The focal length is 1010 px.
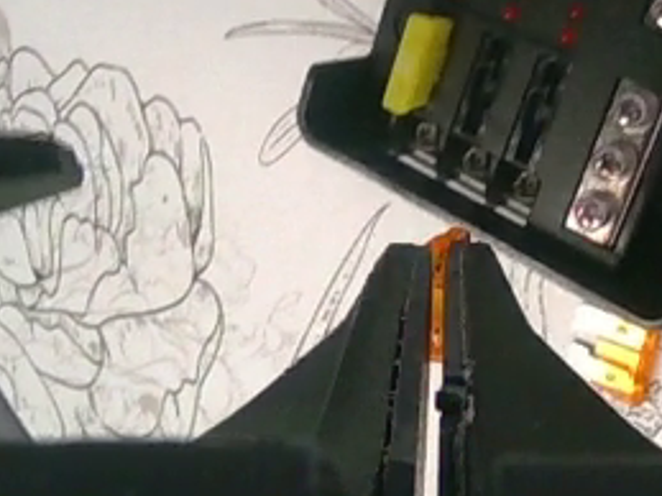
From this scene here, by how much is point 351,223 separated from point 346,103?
45mm

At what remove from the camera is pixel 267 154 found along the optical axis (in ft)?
0.856

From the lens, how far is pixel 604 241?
0.591 ft

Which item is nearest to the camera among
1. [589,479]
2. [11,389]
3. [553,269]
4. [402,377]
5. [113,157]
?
[589,479]

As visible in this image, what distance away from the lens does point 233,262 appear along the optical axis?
275 millimetres

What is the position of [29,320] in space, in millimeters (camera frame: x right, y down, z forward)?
(-94, 22, 334)

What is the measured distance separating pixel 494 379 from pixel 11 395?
284 millimetres

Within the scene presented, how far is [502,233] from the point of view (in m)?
0.190

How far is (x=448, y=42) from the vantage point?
0.193 m

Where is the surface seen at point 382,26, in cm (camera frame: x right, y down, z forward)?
(1.1, -4.8, 21.5)

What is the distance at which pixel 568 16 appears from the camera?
177 millimetres

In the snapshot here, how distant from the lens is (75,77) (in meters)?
0.301

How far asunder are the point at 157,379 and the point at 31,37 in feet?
0.359

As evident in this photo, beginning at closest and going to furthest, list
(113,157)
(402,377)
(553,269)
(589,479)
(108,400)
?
(589,479) < (402,377) < (553,269) < (113,157) < (108,400)

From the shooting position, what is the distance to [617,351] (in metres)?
0.209

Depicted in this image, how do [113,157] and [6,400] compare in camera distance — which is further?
[6,400]

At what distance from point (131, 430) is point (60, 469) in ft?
0.935

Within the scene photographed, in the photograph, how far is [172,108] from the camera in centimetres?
27.9

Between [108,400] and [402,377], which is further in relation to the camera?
[108,400]

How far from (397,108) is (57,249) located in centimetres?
16.1

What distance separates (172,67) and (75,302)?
0.279 ft

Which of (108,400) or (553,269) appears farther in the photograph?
(108,400)

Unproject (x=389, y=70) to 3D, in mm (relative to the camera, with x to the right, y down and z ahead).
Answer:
(13, -38, 212)
